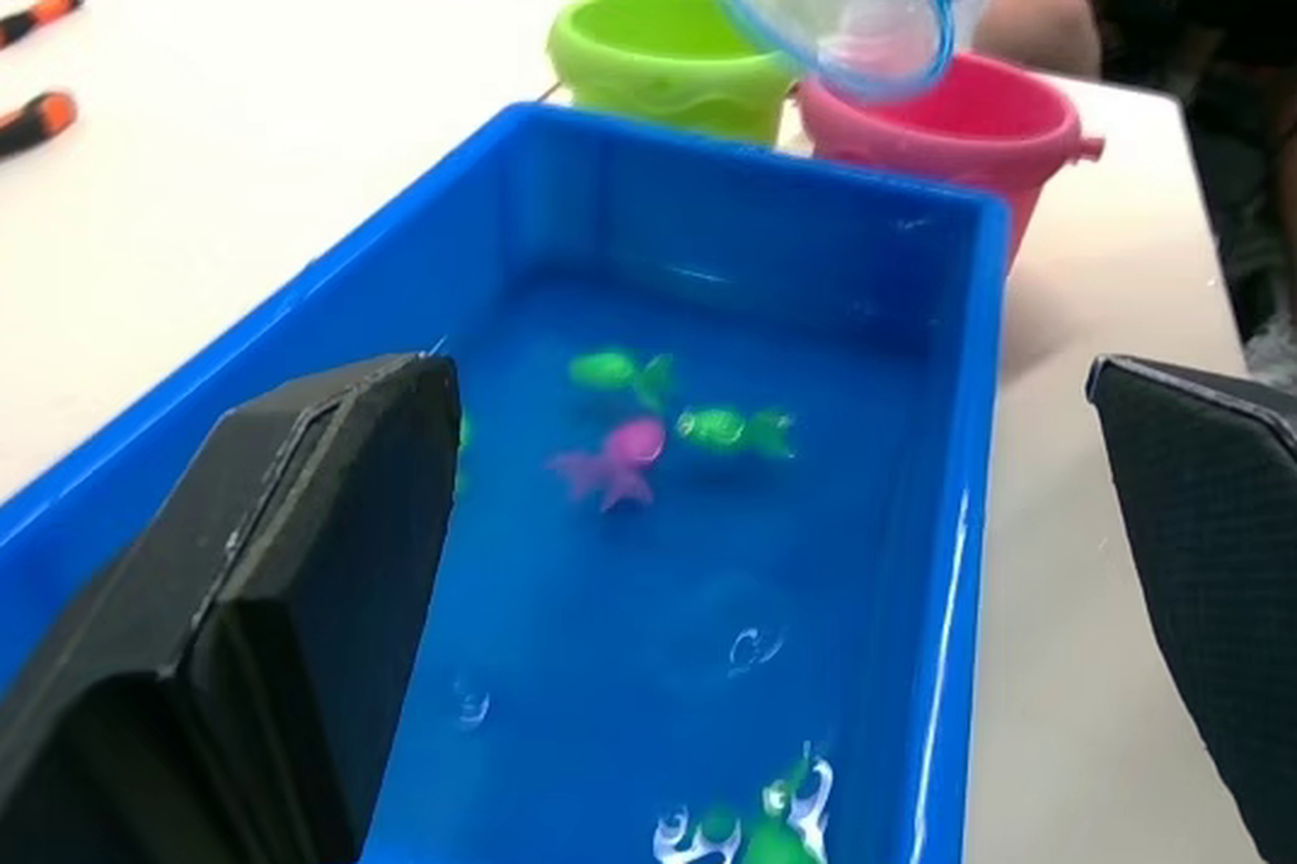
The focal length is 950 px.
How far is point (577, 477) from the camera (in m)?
0.29
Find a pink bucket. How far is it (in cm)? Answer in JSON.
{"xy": [940, 141], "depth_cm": 32.8}
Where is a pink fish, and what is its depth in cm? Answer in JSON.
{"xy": [610, 473], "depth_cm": 29.5}
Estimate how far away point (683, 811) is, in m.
0.21
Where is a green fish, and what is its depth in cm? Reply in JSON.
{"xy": [724, 432], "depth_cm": 31.3}
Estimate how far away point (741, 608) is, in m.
0.26
